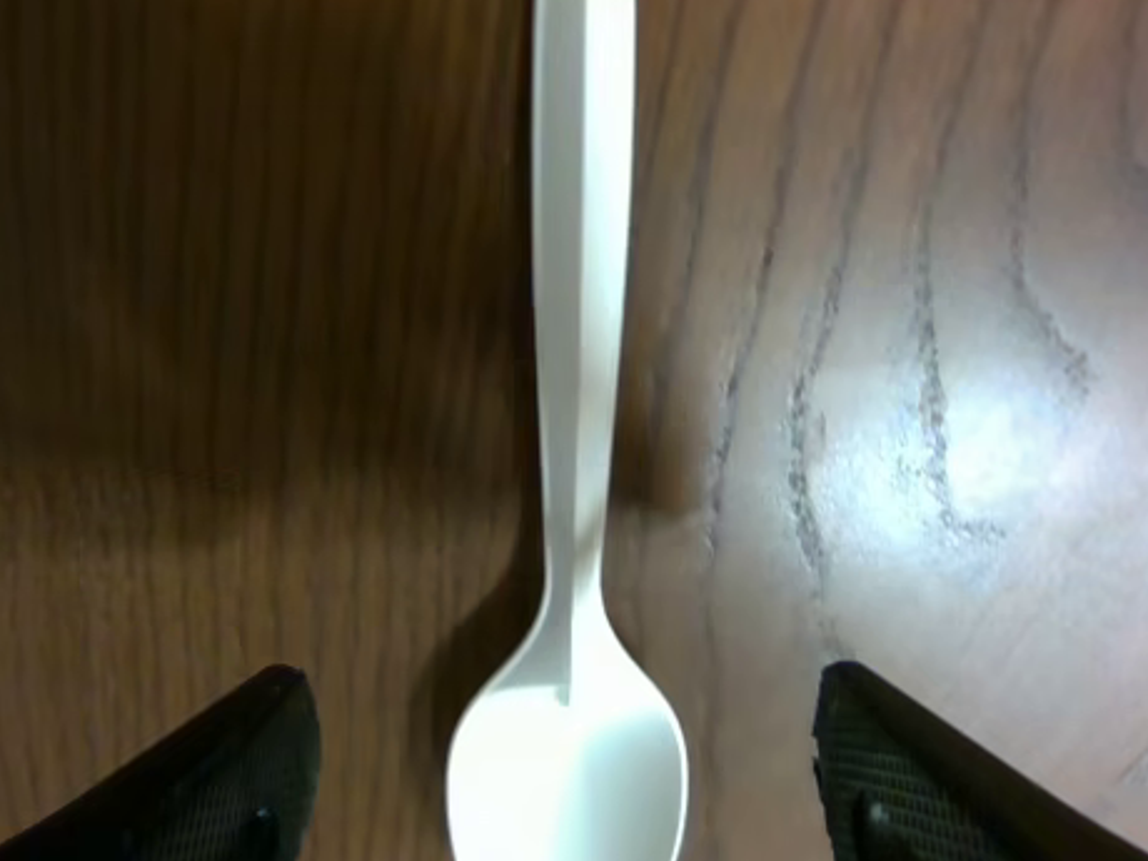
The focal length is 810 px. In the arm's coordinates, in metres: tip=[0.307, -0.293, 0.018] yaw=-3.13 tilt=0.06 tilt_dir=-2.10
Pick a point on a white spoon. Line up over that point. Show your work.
White spoon: at (567, 757)
Where the gripper would land: (546, 615)
Offset right in the image ≈ 0.003 m
Offset up in the image ≈ -0.026 m
Image right, in the arm's axes = (cos(yaw), sin(yaw)) = (cos(-3.13), sin(-3.13)) = (-1.000, -0.012)
Image up, in the arm's axes = (-sin(yaw), cos(yaw)) = (0.012, -1.000)
Move = offset right * image right + offset up * image up = 0.003 * (-1.000, -0.012) + (-0.026) * (0.012, -1.000) = (-0.003, 0.026) m
New position = tip + move = (0.307, -0.293) + (-0.003, 0.026) = (0.304, -0.267) m
Distance to move = sqrt((-0.003)^2 + 0.026^2) = 0.026 m
Lined up already (within 0.02 m)? 0.026 >= 0.02, so no
